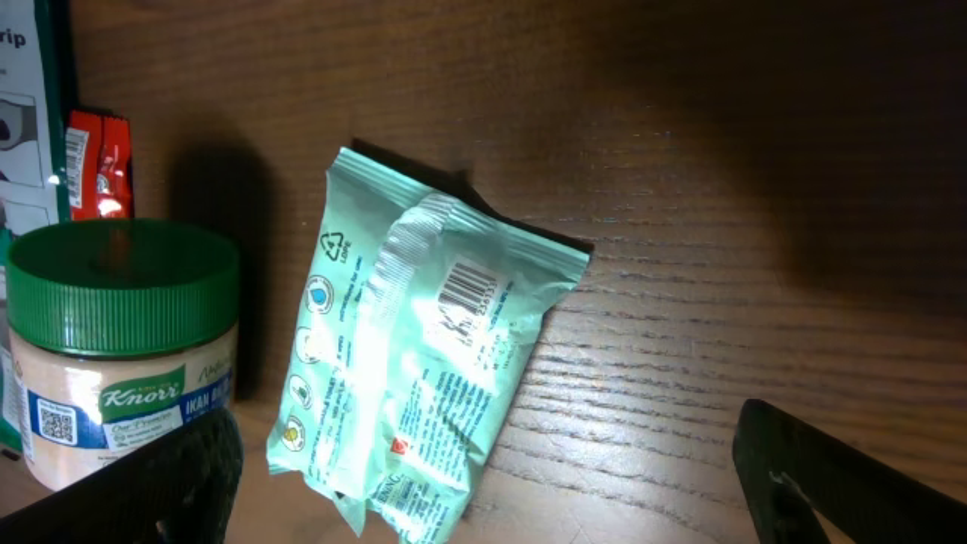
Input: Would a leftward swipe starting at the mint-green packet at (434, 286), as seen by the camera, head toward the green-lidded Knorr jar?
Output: yes
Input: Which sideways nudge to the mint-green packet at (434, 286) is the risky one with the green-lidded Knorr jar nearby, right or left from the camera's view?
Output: left
